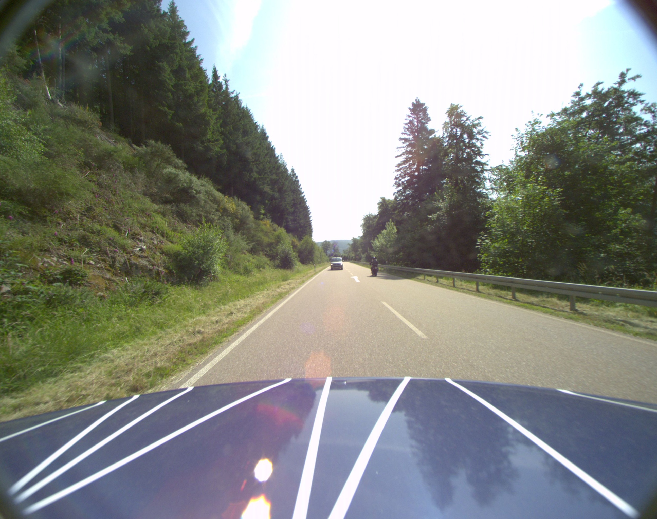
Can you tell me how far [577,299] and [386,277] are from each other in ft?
46.4

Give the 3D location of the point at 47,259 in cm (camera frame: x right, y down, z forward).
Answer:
(-839, -7, 687)

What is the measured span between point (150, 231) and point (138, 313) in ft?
28.1

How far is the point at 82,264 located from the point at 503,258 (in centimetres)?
1748

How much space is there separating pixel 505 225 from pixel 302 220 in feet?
229

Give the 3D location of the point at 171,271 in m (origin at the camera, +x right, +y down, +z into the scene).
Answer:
(-7.07, 0.42, 10.31)

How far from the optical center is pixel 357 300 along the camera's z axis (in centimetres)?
939

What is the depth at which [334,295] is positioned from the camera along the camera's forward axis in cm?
1084

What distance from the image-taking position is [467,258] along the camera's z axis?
2494 centimetres

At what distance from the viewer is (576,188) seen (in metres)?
12.9

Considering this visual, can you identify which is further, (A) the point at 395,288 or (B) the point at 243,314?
(A) the point at 395,288

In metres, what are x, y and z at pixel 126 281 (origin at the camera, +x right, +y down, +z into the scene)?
(-7.72, 0.72, 8.75)

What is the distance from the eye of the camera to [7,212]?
6.88 meters

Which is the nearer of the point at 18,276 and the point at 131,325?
the point at 131,325

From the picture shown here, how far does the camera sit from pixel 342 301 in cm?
924

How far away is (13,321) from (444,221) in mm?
24924

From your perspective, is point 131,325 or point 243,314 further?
point 243,314

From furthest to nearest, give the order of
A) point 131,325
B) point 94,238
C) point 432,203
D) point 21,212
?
point 432,203 → point 94,238 → point 21,212 → point 131,325

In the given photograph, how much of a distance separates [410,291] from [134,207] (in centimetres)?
1561

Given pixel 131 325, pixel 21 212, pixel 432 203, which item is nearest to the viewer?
pixel 131 325

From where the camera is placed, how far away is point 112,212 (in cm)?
1155

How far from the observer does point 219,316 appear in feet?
24.6

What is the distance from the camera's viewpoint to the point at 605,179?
13.4 meters
